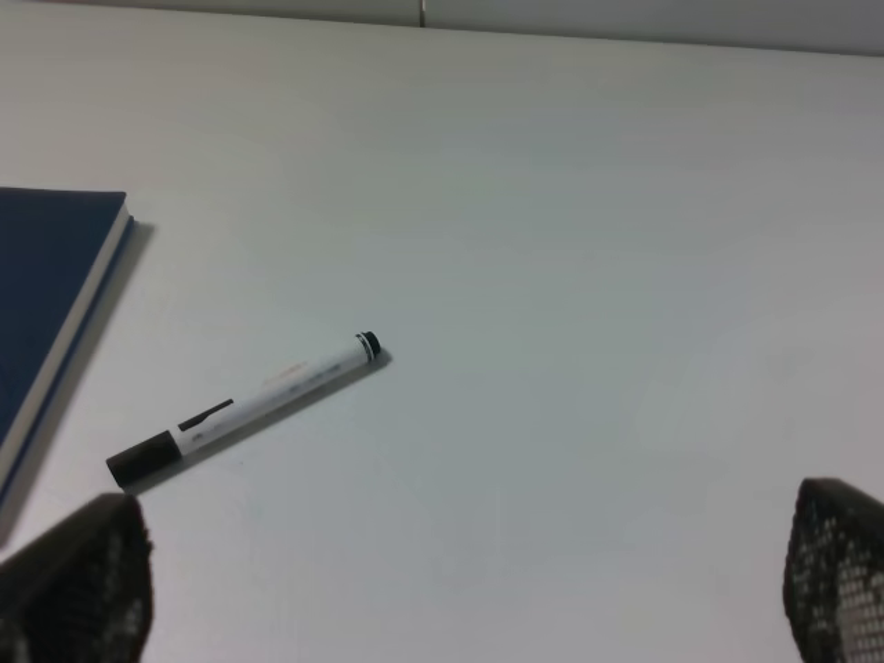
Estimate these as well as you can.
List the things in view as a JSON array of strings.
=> ["white marker with a black cap", "dark blue book-like object", "white tabletop", "two dark textured gripper fingers"]
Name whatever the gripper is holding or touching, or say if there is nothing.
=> Nothing
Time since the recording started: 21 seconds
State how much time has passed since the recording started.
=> 21 seconds have passed since the recording started.
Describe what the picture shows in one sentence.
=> A white marker with a black cap lies on a white surface beside a dark blue book-like object, with two dark textured gripper fingers at the bottom corners.
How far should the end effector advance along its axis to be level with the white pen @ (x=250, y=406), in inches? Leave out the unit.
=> 10.6
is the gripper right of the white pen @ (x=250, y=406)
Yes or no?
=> yes
